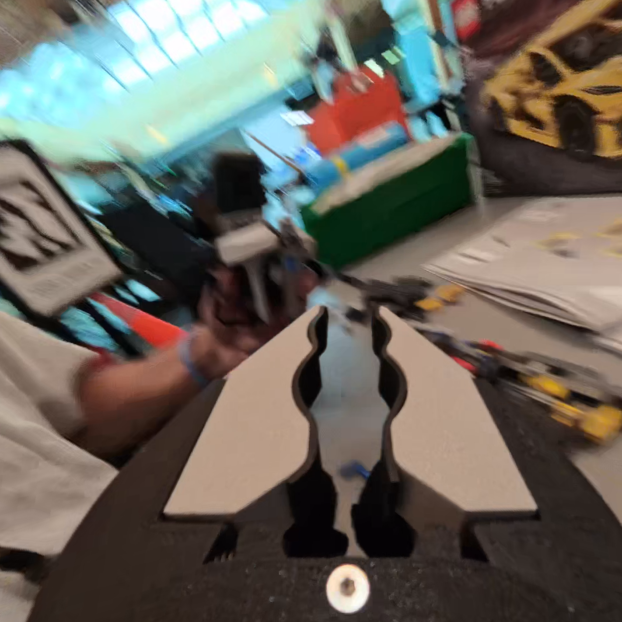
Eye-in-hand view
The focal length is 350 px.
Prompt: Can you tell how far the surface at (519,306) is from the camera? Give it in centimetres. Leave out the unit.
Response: 29.2

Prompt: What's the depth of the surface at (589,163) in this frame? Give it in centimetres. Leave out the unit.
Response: 39.4

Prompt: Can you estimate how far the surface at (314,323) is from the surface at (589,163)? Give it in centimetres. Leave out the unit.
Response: 46.1

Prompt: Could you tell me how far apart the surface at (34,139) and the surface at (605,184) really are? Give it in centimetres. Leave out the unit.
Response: 690.1

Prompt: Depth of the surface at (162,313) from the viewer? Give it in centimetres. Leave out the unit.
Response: 326.2

